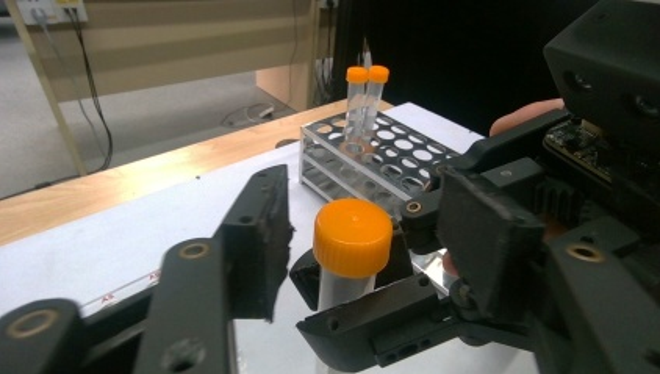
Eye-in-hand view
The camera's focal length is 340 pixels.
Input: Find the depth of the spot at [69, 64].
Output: 1172mm
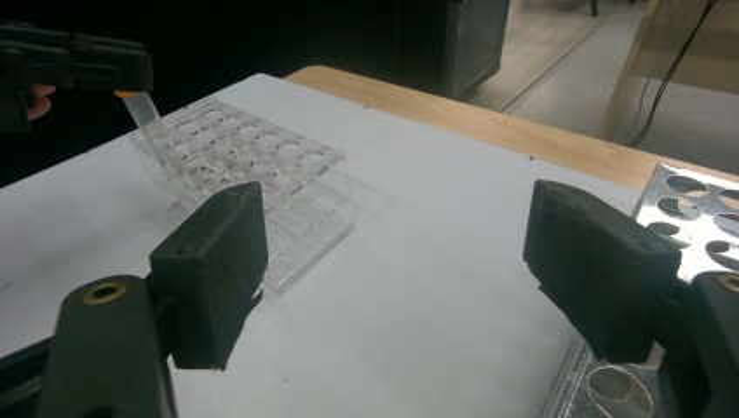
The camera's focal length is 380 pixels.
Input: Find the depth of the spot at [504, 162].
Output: 353mm
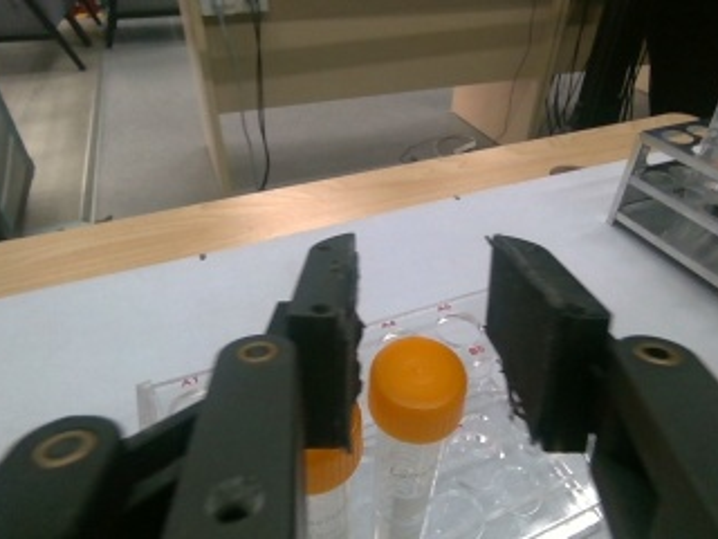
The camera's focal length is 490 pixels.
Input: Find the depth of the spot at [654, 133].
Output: 317mm
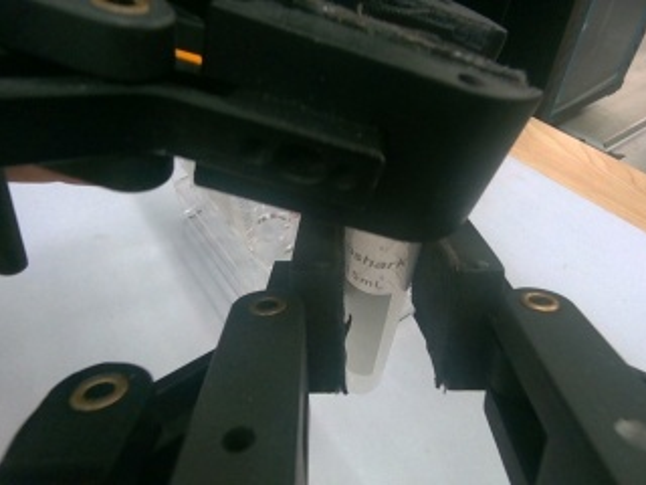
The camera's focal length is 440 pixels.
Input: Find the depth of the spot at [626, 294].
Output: 252mm
